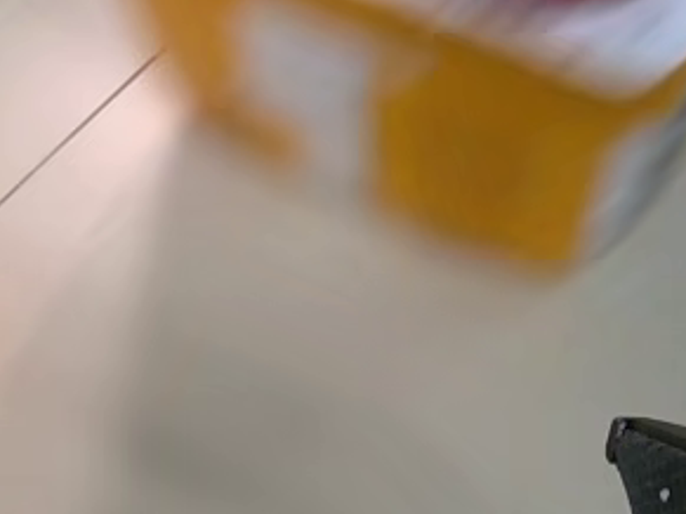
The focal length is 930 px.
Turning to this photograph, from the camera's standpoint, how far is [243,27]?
249 mm

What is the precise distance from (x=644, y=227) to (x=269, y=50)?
0.11 meters

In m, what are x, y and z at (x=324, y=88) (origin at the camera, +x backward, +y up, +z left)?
(-0.252, 0.044, 0.006)

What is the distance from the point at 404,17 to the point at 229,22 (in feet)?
0.19

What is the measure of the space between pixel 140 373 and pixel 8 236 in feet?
0.23

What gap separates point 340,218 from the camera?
11.12 inches

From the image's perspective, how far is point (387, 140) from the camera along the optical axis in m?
0.25

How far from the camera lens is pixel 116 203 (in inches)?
11.64

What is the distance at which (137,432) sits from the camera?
0.25m

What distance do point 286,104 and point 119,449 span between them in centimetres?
10.8

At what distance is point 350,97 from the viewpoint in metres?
0.25

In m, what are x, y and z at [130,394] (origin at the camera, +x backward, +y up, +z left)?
(-0.258, -0.039, 0.060)

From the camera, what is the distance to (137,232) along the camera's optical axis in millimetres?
289

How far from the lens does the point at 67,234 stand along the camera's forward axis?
291 millimetres

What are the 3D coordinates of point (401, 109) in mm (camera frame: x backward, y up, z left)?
(-239, 36, -14)

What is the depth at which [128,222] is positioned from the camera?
29.1cm
